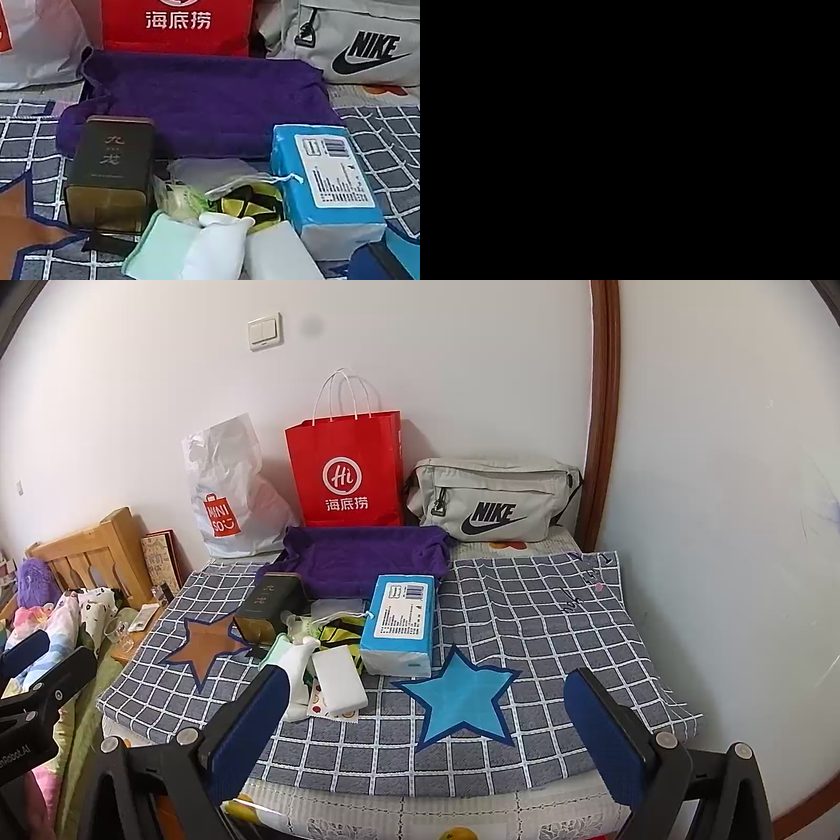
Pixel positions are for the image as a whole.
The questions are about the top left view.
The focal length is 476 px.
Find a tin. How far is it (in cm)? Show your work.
Location: (110, 180)
Edge pixels: (69, 171), (151, 177)
Apparent span = √((151 − 69)² + (177 − 171)²) = 82 px
Real span ≈ 8.0 cm
Depth = focal length × real span / apparent span = 476 × 8.0 / 82 = 46.4 cm
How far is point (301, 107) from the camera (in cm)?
63.5
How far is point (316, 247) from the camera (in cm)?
42.2
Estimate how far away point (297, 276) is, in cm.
36.9
